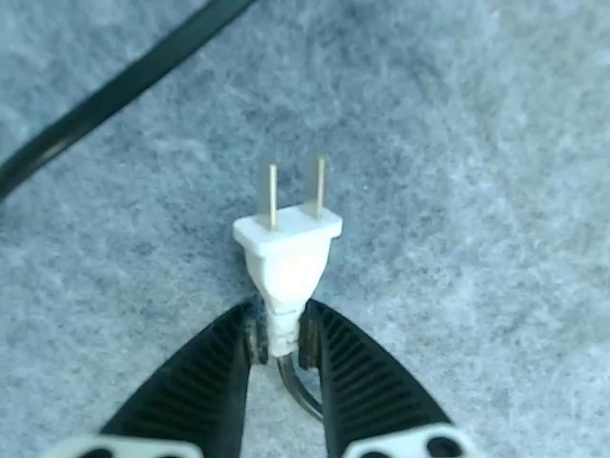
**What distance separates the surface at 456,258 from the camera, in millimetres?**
115 mm

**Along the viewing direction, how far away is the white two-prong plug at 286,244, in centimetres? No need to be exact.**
10 cm

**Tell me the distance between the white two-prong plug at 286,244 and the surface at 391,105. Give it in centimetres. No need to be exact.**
4 cm

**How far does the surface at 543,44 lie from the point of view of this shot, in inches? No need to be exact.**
4 in

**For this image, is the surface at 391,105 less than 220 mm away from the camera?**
Yes

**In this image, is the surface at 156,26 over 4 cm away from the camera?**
Yes

